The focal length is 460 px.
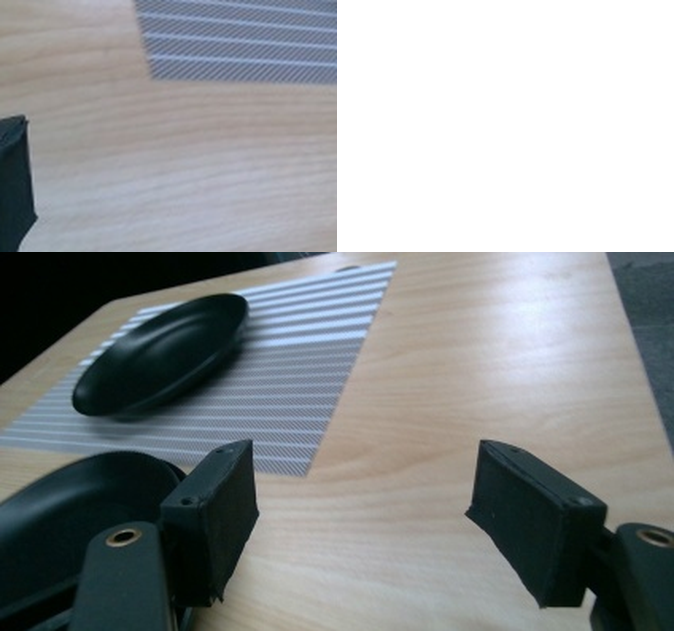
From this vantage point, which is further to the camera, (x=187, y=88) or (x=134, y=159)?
(x=187, y=88)

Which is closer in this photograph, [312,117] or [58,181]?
[58,181]

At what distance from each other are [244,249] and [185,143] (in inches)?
1.86

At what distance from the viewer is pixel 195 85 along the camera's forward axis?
0.205 meters

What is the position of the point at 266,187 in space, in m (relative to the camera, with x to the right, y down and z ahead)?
(0.040, 0.025, 0.190)

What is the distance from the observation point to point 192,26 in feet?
0.733

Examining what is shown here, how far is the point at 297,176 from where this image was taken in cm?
19.8

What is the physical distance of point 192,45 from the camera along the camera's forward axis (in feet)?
0.711

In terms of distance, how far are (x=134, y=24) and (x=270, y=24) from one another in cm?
7.8

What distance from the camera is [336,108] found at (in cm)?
22.7

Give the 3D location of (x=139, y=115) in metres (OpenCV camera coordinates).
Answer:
(-0.012, -0.004, 0.188)

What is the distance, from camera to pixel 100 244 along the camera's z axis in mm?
157

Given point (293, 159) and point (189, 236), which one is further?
point (293, 159)

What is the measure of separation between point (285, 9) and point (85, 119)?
5.49 inches

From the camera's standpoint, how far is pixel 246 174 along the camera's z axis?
0.624 feet

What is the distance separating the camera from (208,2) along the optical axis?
0.237m

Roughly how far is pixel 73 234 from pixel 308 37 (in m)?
0.167

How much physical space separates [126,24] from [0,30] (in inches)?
2.15

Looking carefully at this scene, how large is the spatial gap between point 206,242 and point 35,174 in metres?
0.066

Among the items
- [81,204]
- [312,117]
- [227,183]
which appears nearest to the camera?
[81,204]

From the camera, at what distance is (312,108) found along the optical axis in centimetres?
22.2

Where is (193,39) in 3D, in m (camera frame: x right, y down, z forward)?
(0.012, -0.042, 0.219)

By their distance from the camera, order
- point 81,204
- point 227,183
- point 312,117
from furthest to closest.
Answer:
point 312,117 > point 227,183 > point 81,204
